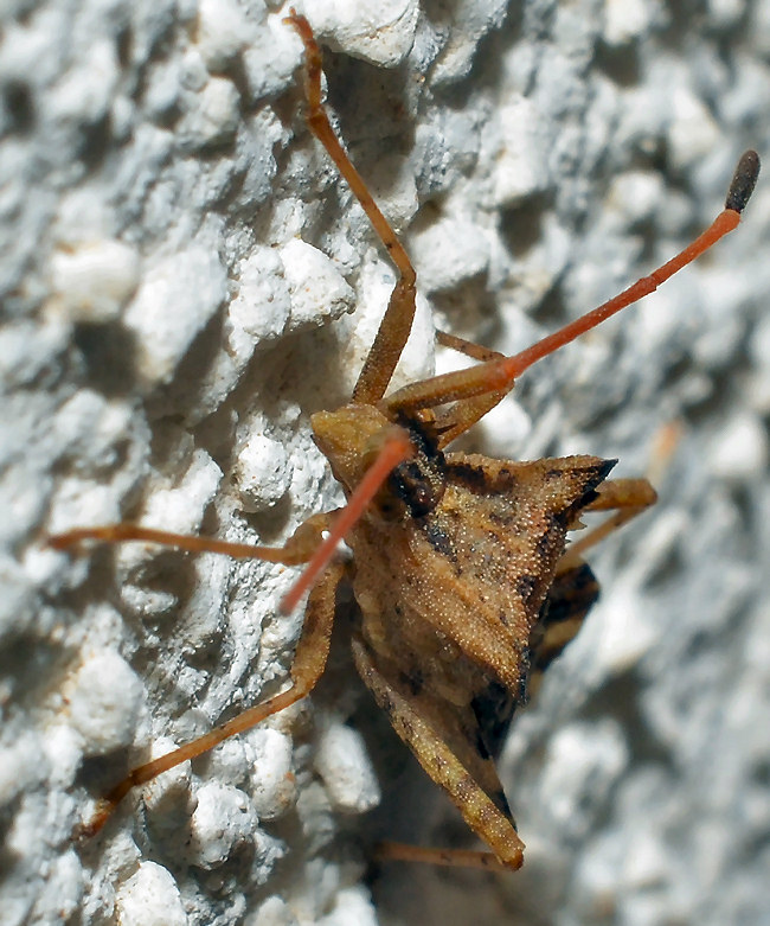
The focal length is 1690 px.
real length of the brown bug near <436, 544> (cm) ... 1.3
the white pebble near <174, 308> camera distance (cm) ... 2.0
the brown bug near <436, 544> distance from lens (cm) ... 2.5
